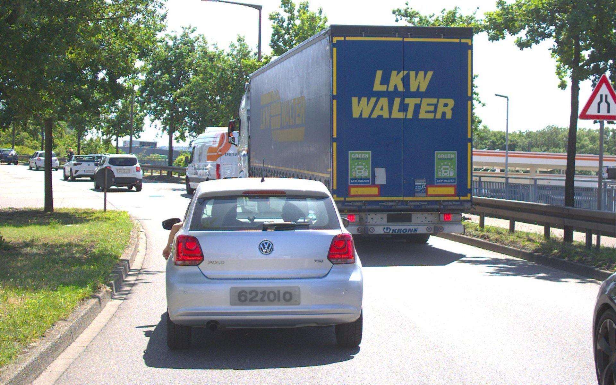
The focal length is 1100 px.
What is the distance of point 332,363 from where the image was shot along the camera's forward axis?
28.9 ft

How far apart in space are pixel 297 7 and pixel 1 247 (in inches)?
1080

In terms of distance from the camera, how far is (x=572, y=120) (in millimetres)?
17123

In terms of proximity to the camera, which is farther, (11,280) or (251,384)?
(11,280)

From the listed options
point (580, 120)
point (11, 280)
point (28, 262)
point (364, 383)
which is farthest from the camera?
point (580, 120)

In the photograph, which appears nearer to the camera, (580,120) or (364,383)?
(364,383)

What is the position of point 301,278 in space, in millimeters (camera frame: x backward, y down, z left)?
(-8737, 706, 32)

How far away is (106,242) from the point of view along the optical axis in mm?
19591

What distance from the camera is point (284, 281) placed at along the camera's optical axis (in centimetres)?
876

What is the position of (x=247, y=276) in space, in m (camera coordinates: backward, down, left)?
(-8.74, 0.69, 0.46)

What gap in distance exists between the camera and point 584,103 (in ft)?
65.0

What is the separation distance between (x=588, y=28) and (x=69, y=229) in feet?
39.4

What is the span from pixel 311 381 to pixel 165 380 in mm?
1079

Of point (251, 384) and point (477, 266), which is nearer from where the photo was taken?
point (251, 384)

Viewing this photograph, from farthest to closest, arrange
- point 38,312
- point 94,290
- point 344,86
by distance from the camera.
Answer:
point 344,86 > point 94,290 > point 38,312

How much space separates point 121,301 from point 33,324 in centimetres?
311

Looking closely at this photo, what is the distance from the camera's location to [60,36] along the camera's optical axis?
59.4 ft

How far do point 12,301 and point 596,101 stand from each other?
33.2ft

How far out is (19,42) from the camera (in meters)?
16.9

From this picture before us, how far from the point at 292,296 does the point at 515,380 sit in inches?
72.3

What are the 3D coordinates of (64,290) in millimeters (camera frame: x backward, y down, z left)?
(-11905, 1098, 2617)

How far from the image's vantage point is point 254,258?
8.72m

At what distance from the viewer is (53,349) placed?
858cm
